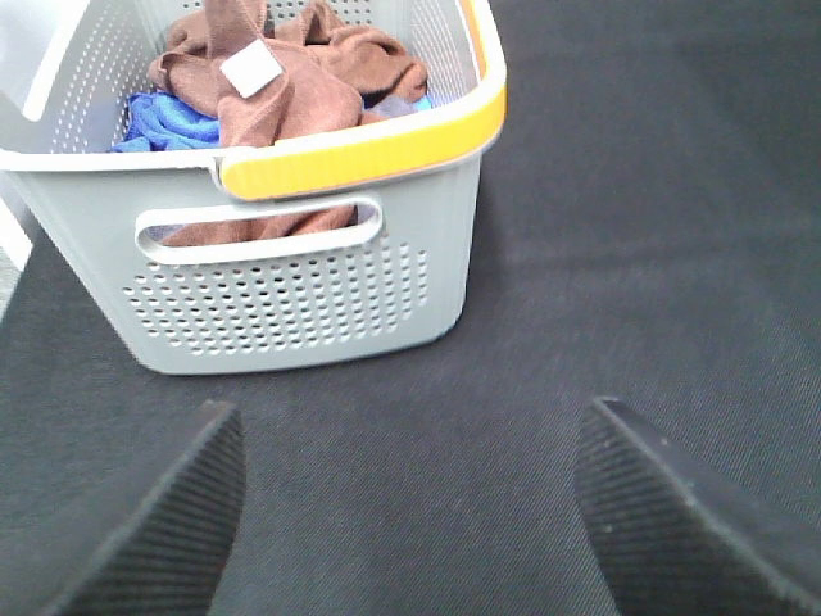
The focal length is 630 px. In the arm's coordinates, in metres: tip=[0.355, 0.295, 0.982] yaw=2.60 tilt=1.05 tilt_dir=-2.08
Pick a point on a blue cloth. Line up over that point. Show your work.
Blue cloth: pixel (160, 122)
Spot straight below the gripper: below the picture
Gap right in the picture ≈ -0.191 m
Gap up in the picture ≈ 0.345 m
Picture right, in the arm's axes = (cos(yaw), sin(yaw)) = (cos(2.60), sin(2.60)) = (-0.857, 0.516)
Picture up, in the arm's axes = (-sin(yaw), cos(yaw)) = (-0.516, -0.857)
Move = gap right · picture right + gap up · picture up = -0.191 · (-0.857, 0.516) + 0.345 · (-0.516, -0.857) = (-0.014, -0.394) m
New position = tip + move = (0.355, 0.295) + (-0.014, -0.394) = (0.341, -0.099) m
Distance to move = √((-0.014)² + (-0.394)²) = 0.394 m
Lined up before moving (within 0.02 m)? 0.394 ≥ 0.02, so no
